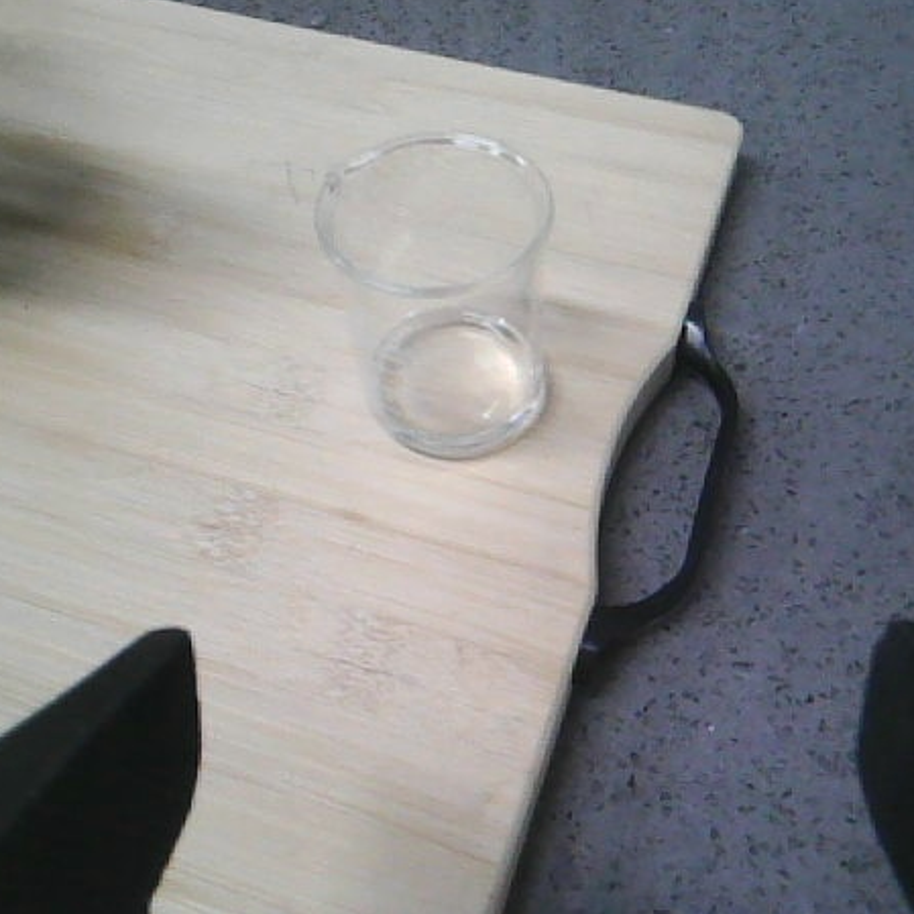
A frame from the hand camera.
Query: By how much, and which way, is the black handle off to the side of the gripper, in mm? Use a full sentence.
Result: The off-center distance of the black handle from the gripper centerline is 15 mm to the right.
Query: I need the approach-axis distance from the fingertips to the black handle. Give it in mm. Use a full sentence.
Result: The approach depth from the fingertips to the black handle is about 91 mm.
